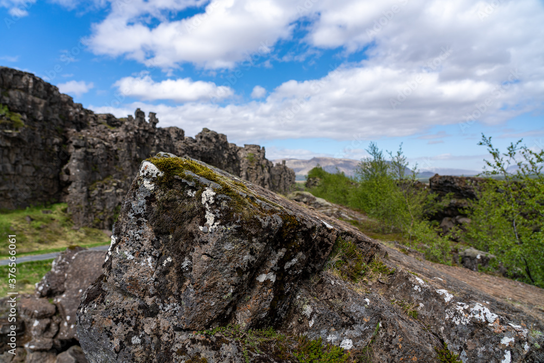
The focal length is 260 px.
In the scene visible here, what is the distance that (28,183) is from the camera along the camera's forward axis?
44719 millimetres

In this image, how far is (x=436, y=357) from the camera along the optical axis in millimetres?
5078

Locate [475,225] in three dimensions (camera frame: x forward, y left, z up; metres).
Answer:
(27.62, -21.75, -4.66)

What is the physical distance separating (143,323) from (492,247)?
19.7 metres

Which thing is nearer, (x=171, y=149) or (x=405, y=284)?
(x=405, y=284)

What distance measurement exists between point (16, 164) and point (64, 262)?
43.7 m

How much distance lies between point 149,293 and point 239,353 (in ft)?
7.02

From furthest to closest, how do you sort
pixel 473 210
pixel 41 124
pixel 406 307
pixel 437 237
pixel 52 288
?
pixel 41 124, pixel 473 210, pixel 437 237, pixel 52 288, pixel 406 307

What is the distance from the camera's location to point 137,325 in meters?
5.11

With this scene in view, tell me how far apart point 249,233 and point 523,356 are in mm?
5784

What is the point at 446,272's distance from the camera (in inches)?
395

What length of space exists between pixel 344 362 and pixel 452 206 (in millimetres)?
47069

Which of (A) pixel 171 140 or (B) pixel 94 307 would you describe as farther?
(A) pixel 171 140

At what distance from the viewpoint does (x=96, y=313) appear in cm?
519

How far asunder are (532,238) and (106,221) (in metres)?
54.7

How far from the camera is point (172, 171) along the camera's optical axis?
5500 millimetres

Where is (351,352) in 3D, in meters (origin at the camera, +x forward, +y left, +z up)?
(5.11, -1.58, -3.39)

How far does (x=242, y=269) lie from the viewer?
493cm

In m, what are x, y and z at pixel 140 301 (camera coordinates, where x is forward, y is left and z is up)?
(5.25, 2.68, -2.43)

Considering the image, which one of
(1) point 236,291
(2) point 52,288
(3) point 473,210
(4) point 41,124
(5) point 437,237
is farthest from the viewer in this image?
(4) point 41,124

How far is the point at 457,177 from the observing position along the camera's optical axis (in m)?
42.4

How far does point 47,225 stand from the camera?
133ft

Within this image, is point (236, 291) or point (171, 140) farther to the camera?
point (171, 140)
